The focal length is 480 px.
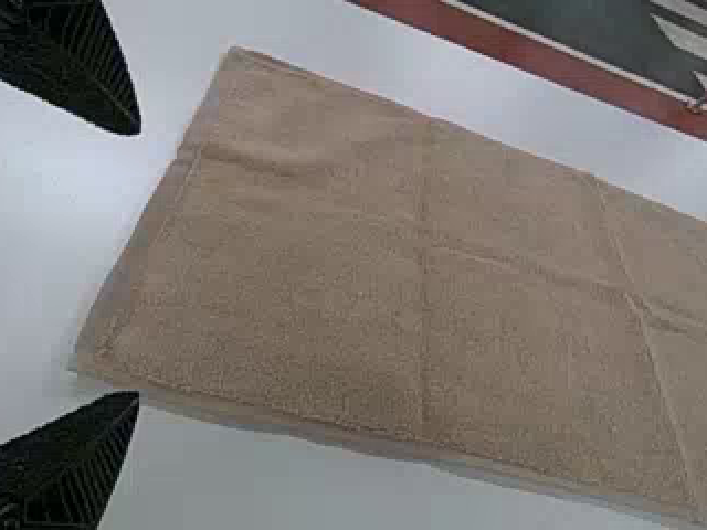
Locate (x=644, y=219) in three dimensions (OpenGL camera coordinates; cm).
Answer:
(30.2, 4.7, -50.7)

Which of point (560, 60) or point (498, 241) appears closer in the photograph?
point (498, 241)

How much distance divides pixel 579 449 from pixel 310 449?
17.6 centimetres

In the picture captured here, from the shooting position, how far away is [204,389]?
247 millimetres

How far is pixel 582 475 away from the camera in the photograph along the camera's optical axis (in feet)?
0.973

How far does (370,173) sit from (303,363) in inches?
7.28

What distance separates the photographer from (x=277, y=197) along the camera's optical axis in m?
0.344

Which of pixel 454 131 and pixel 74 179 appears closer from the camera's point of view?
pixel 74 179

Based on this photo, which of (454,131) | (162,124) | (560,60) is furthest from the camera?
(560,60)

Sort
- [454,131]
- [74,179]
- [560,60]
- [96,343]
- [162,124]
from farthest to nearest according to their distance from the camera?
[560,60]
[454,131]
[162,124]
[74,179]
[96,343]

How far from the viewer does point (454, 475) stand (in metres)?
0.270

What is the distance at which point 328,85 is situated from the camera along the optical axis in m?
0.450

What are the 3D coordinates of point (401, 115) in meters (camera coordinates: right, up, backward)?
(0.045, 0.144, -0.462)

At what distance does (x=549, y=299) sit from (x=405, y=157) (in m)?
0.169

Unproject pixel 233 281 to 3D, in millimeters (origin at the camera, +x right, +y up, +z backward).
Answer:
(-74, -10, -291)

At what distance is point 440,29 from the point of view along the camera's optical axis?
2.558 meters

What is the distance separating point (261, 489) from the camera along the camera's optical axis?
9.09 inches

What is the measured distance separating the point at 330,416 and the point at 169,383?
8.7 centimetres

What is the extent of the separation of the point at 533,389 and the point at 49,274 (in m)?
0.303

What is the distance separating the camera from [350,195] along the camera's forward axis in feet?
1.224

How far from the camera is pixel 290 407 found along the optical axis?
0.845ft

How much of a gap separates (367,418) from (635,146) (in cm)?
53.2

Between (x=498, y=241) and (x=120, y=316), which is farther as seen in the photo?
(x=498, y=241)
